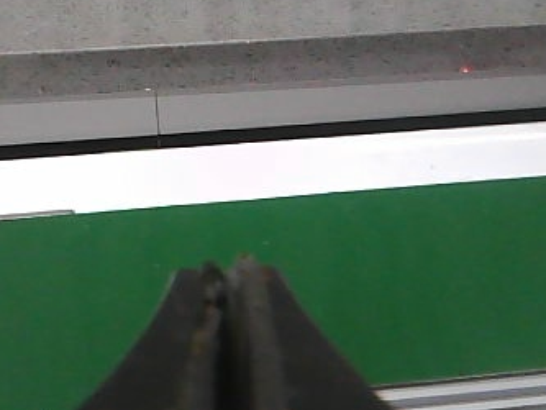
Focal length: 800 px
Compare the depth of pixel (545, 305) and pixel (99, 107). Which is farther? pixel (99, 107)
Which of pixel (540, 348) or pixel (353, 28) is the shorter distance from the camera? pixel (540, 348)
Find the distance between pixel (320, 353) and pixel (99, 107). 57.6 cm
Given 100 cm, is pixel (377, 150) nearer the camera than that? yep
